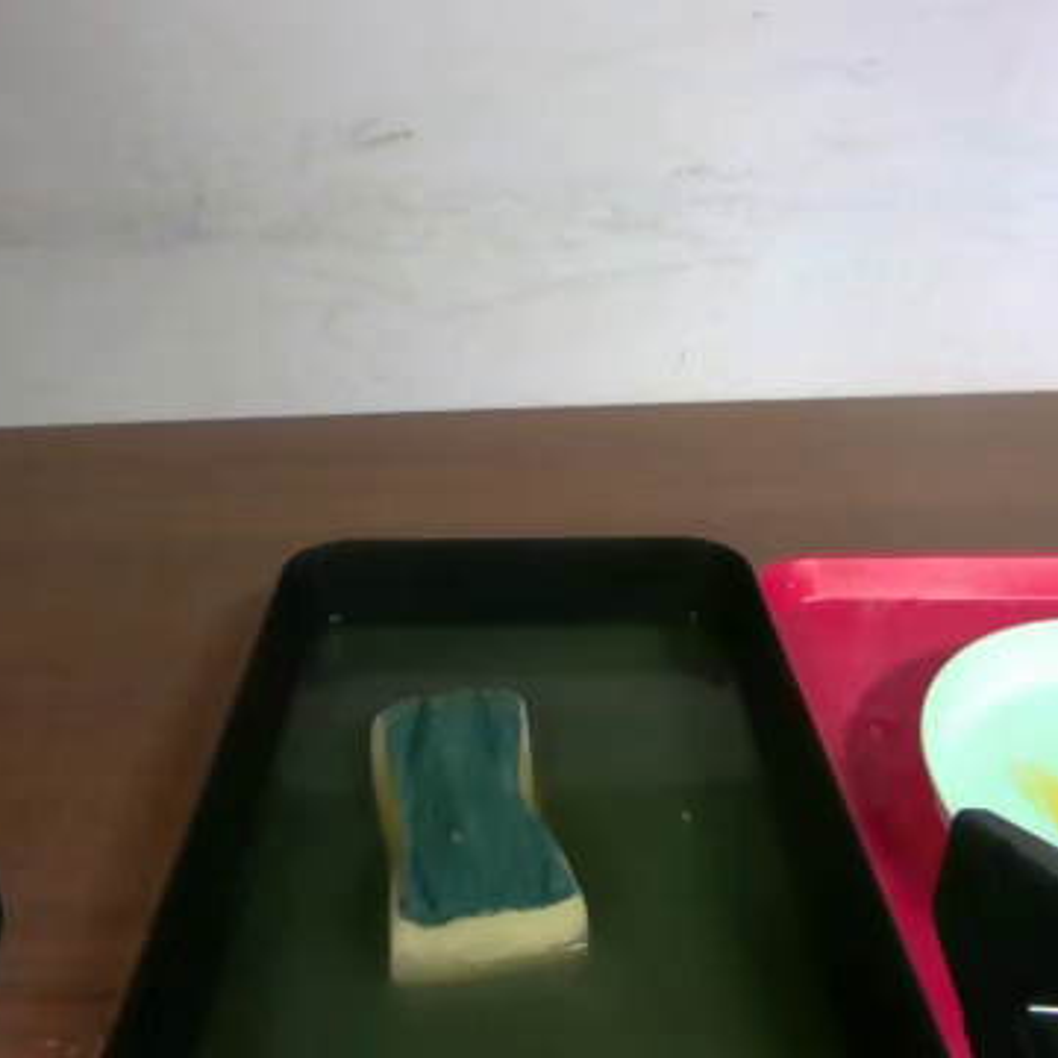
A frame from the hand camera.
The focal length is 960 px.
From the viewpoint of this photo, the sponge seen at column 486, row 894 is 10 inches away.
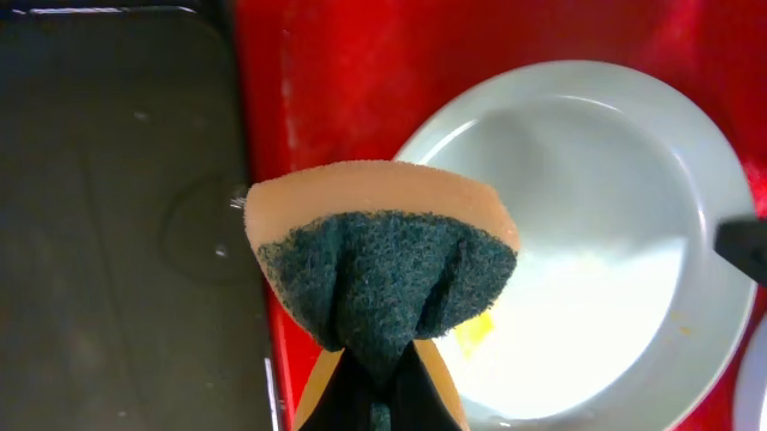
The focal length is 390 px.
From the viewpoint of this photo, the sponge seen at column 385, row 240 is 3 inches away.
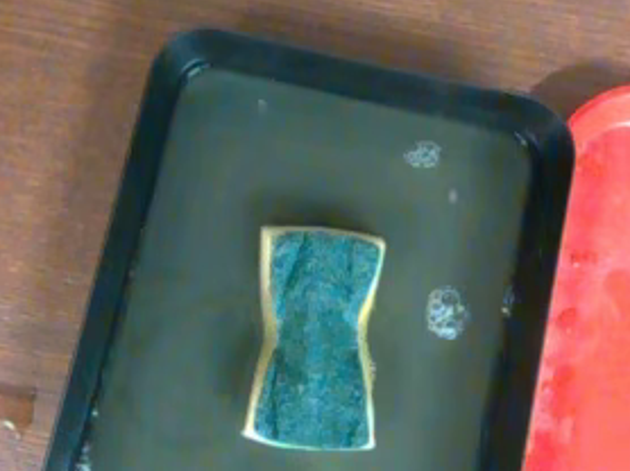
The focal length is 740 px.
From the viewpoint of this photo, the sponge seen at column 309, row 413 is 12 inches away.
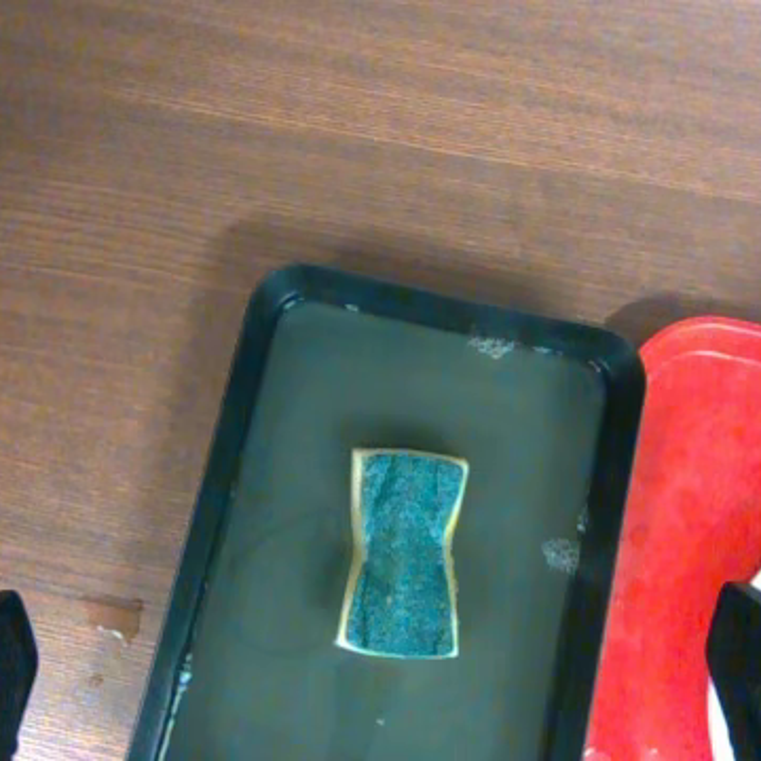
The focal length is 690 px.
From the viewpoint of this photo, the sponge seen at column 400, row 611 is 12 inches away.
